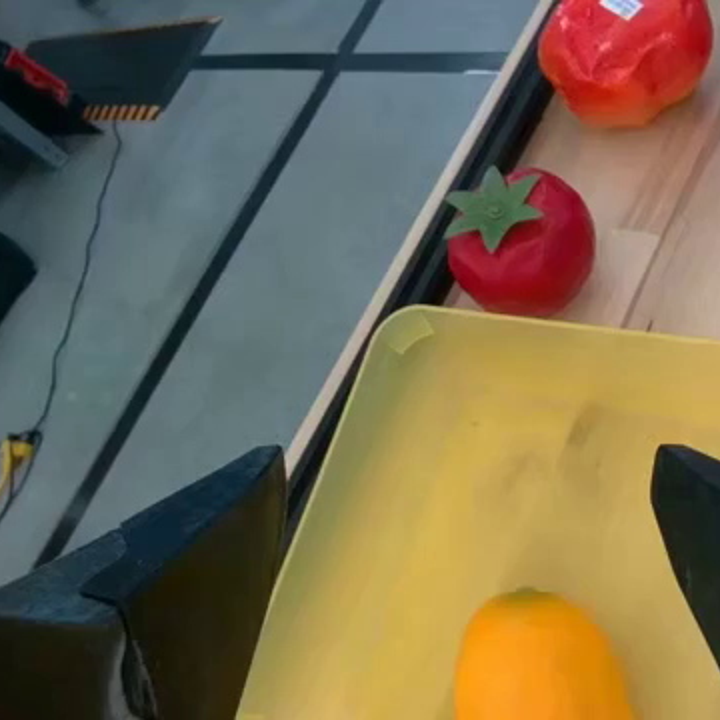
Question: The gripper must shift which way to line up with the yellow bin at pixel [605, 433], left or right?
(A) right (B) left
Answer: A

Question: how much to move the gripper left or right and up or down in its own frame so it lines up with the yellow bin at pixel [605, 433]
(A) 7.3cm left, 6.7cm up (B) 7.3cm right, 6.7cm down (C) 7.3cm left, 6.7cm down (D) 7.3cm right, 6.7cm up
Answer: B

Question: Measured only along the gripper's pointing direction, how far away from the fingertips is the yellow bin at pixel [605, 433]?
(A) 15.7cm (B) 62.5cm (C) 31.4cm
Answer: A

